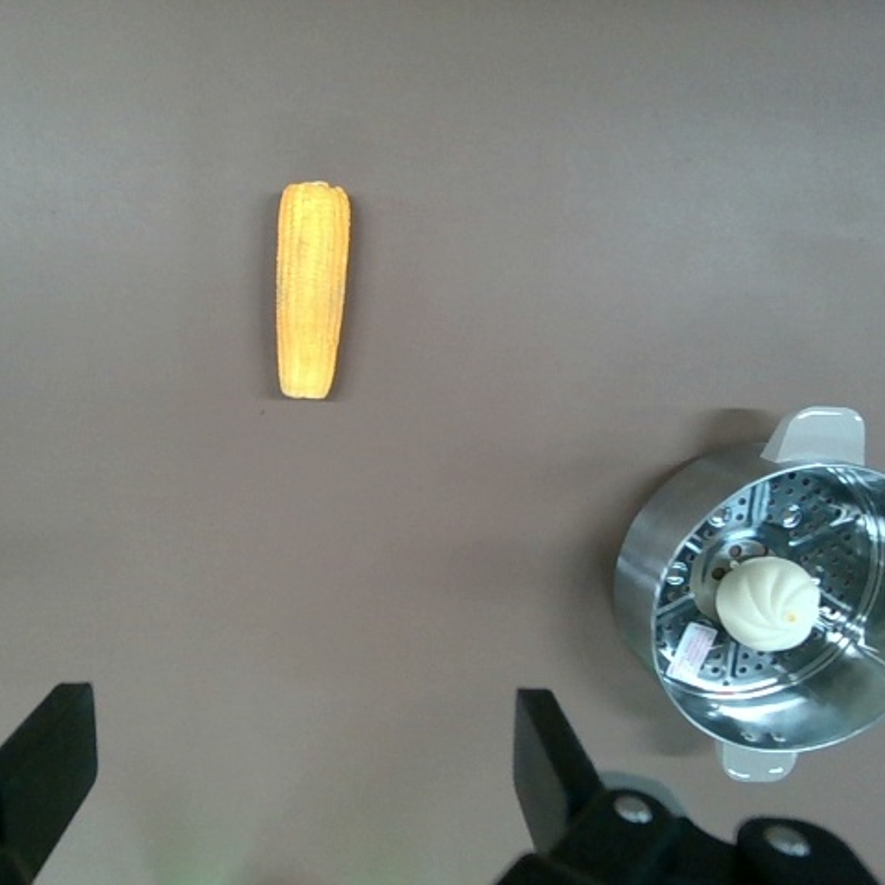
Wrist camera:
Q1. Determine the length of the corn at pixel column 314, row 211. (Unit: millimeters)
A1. 151

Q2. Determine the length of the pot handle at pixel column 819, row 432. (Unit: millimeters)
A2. 68

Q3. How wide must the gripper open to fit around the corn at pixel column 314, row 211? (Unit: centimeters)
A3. 4.7

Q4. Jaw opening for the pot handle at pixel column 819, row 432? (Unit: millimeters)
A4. 38

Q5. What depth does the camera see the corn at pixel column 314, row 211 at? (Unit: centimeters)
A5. 49.2

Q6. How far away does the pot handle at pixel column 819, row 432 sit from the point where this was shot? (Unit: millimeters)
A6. 521

